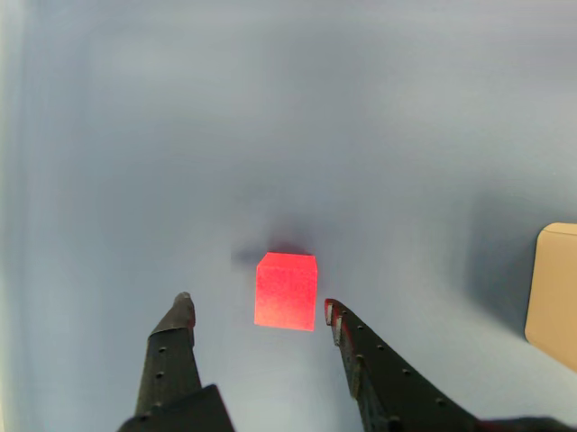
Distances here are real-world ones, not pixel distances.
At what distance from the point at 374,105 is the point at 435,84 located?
0.044 meters

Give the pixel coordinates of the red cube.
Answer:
(287,290)

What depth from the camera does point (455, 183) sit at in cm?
16.1

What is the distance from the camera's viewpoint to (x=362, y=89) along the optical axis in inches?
6.38

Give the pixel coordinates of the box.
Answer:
(554, 292)

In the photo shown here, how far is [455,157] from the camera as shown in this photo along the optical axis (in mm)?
159

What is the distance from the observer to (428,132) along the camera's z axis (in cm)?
16.0

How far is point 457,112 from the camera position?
15.7 cm

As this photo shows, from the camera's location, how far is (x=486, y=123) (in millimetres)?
156

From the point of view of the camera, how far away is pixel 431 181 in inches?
6.37

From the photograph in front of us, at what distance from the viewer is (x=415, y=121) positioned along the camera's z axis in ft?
0.525

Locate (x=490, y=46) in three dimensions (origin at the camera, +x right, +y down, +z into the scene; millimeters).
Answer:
(147, -119, 152)

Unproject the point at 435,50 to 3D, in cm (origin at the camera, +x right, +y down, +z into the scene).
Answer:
(10.8, -11.7, 15.5)
